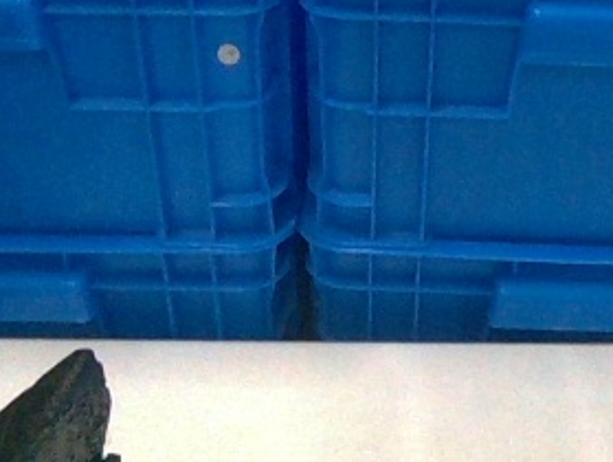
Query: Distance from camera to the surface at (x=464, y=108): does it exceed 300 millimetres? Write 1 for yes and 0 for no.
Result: 1
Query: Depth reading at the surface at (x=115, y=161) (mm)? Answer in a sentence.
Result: The estimated depth of the surface at (x=115, y=161) from the camera is 450 millimetres.
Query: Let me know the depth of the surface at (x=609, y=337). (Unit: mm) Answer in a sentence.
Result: The photo places the surface at (x=609, y=337) at a depth of 488 millimetres.
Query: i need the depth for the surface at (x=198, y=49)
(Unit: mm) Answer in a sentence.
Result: By my estimate, the surface at (x=198, y=49) is 409 millimetres from the camera.
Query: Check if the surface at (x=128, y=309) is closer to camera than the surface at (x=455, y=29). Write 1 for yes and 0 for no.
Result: 0
